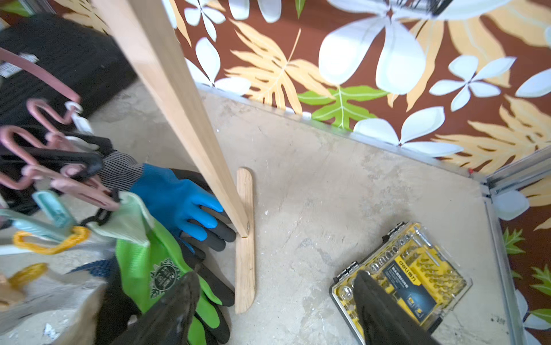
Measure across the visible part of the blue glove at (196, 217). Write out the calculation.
Actual size: about 16.4 cm
Endpoints: (138, 179), (232, 241)
Size in pixels = sqrt((232 - 138)^2 + (241 - 179)^2) = 113 px
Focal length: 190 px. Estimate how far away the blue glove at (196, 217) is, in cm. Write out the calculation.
Depth = focal length * actual size / size in pixels = 190 * 16.4 / 113 = 27.6 cm
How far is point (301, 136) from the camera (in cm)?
44.7
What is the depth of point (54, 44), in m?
0.425
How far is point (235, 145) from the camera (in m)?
0.423
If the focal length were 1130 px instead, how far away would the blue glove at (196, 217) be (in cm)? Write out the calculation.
Depth = focal length * actual size / size in pixels = 1130 * 16.4 / 113 = 164.0 cm
